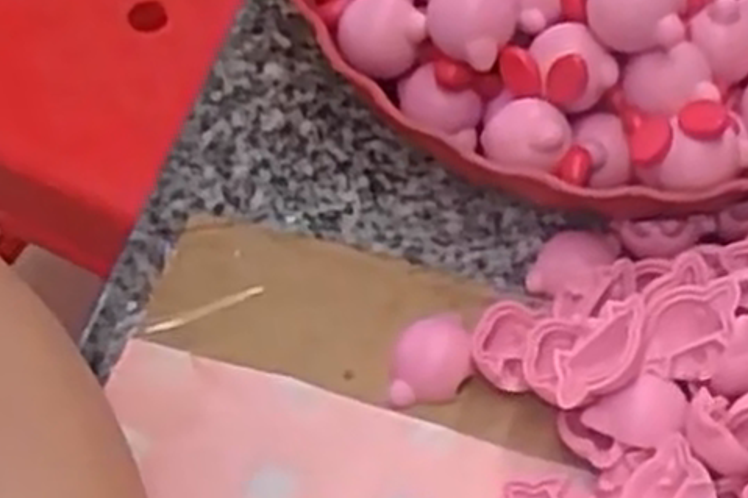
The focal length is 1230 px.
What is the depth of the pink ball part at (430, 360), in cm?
39.5
